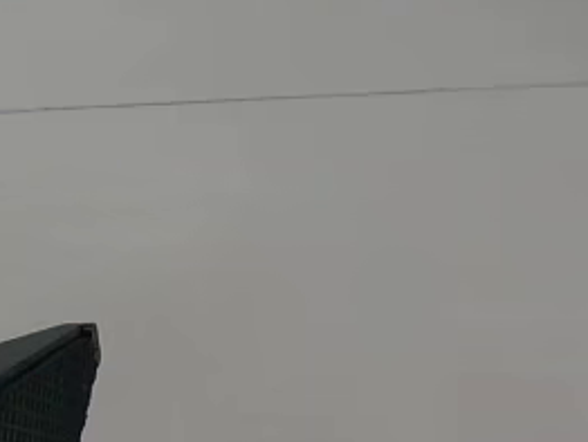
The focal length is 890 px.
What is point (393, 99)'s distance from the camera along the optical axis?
1.076 ft

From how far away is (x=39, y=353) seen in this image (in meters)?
0.09

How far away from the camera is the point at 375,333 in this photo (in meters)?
0.20

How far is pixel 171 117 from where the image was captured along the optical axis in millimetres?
305

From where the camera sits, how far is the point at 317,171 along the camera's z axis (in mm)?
278

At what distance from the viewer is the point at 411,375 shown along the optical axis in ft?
0.62

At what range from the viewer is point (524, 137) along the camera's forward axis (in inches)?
12.11

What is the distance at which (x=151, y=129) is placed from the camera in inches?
11.71

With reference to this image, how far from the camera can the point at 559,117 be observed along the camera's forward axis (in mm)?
323
